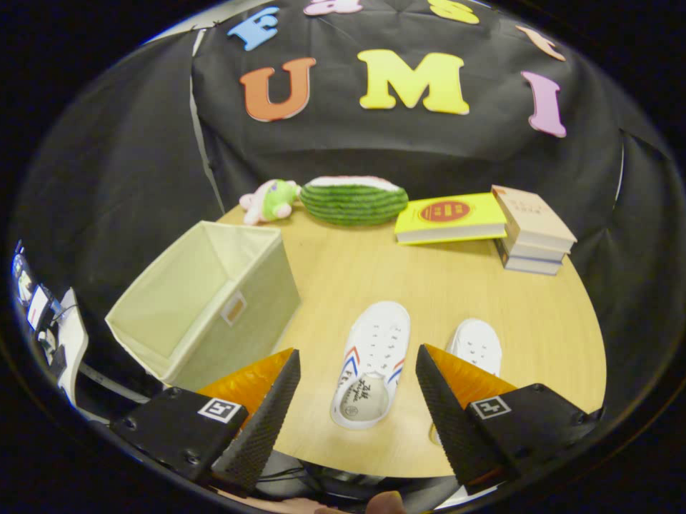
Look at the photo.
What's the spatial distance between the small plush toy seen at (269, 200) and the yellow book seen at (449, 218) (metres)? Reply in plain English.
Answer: Straight-line distance, the small plush toy seen at (269, 200) to the yellow book seen at (449, 218): 0.496 meters.
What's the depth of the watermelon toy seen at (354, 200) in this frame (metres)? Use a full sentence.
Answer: The distance between the lens and the watermelon toy seen at (354, 200) is 0.558 meters.
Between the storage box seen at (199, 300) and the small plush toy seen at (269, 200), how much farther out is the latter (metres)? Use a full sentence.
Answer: The depth of the small plush toy seen at (269, 200) exceeds that of the storage box seen at (199, 300) by 0.245 meters.
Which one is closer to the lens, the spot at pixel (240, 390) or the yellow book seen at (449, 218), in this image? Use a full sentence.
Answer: Of the two, the spot at pixel (240, 390) and the yellow book seen at (449, 218), the one nearest the camera is the spot at pixel (240, 390).
